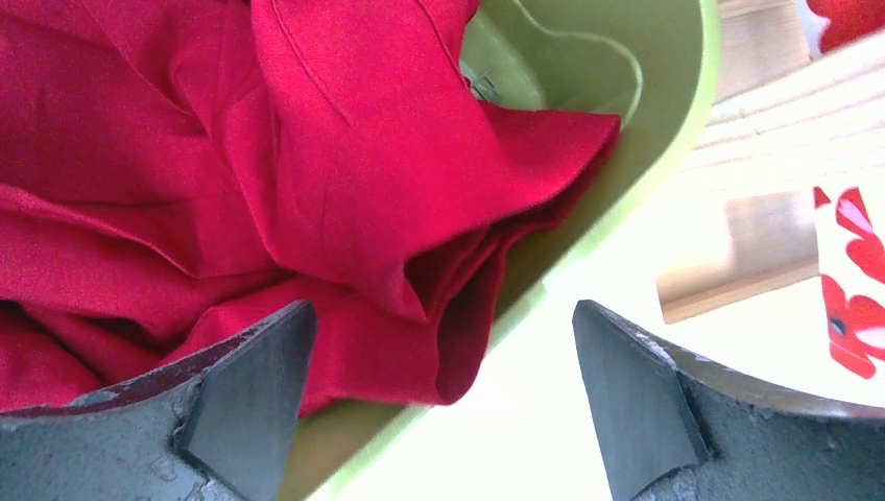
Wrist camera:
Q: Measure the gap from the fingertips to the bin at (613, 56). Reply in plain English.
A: Measured from the fingertips, the bin is 16.4 cm away.
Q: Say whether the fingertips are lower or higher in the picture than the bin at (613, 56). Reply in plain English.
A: In the picture, the fingertips appear lower than the bin at (613, 56).
